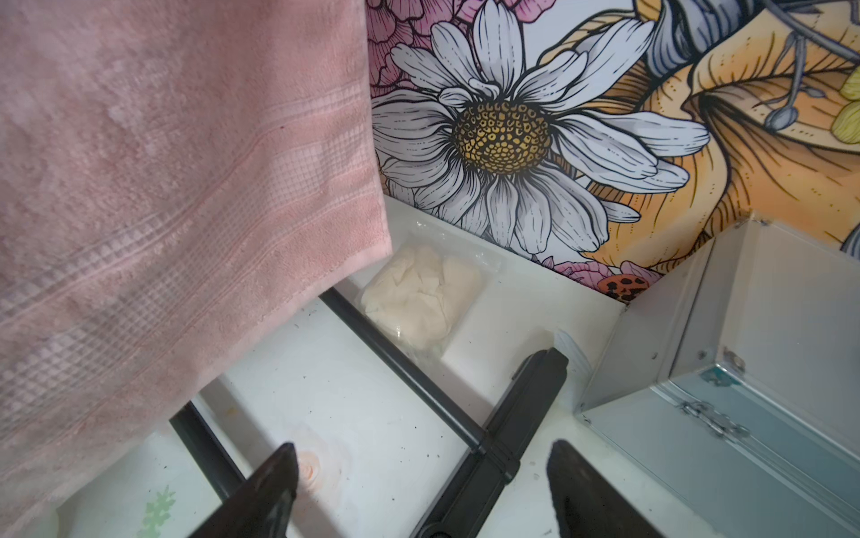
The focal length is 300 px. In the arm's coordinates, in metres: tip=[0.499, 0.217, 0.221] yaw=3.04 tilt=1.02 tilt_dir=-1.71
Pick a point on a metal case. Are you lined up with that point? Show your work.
Metal case: pixel (744, 372)
Where the gripper would land if lowered vertically: (409, 473)
Error right in the image ≈ 0.190 m
Error up in the image ≈ 0.045 m
Image right, in the arm's axes = (cos(yaw), sin(yaw)) = (cos(3.04), sin(3.04)) = (-0.995, 0.101)
Image up, in the arm's axes = (-sin(yaw), cos(yaw)) = (-0.101, -0.995)
Move = error right · image right + error up · image up = 0.190 · (-0.995, 0.101) + 0.045 · (-0.101, -0.995) = (-0.194, -0.026) m
New position = tip + move = (0.499, 0.217) + (-0.194, -0.026) = (0.305, 0.191) m
Length of the move = √((-0.194)² + (-0.026)²) = 0.196 m
Lined up (within 0.02 m)? 0.196 ≥ 0.02, so no
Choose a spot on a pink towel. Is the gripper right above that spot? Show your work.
Pink towel: pixel (163, 186)
Where the gripper would land if lowered vertically: (409, 473)
Error right in the image ≈ -0.112 m
Error up in the image ≈ 0.091 m
Image right, in the arm's axes = (cos(yaw), sin(yaw)) = (cos(3.04), sin(3.04)) = (-0.995, 0.101)
Image up, in the arm's axes = (-sin(yaw), cos(yaw)) = (-0.101, -0.995)
Move = error right · image right + error up · image up = -0.112 · (-0.995, 0.101) + 0.091 · (-0.101, -0.995) = (0.102, -0.102) m
New position = tip + move = (0.499, 0.217) + (0.102, -0.102) = (0.601, 0.115) m
Length of the move = √(0.102² + (-0.102)²) = 0.144 m
Lined up (within 0.02 m)? 0.144 ≥ 0.02, so no
